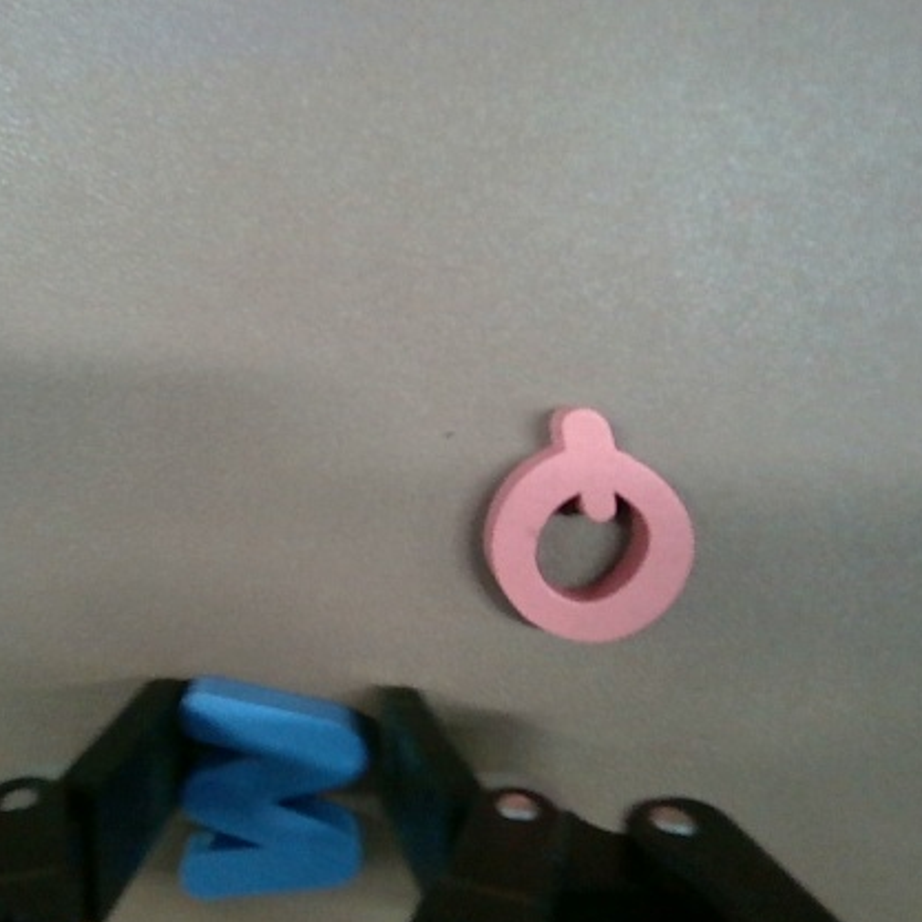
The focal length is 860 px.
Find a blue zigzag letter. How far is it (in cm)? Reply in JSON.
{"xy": [273, 816], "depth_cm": 14.5}
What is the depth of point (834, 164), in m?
0.14
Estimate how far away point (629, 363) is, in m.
0.14
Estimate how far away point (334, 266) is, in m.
0.14
